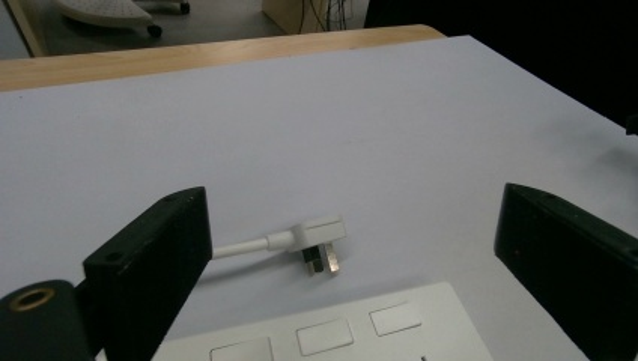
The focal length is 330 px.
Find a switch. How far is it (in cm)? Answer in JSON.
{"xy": [327, 336], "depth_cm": 17.5}
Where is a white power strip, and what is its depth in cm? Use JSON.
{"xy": [408, 325], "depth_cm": 18.7}
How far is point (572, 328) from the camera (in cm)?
7.1
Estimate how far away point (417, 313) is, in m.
0.194
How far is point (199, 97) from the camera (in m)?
0.341
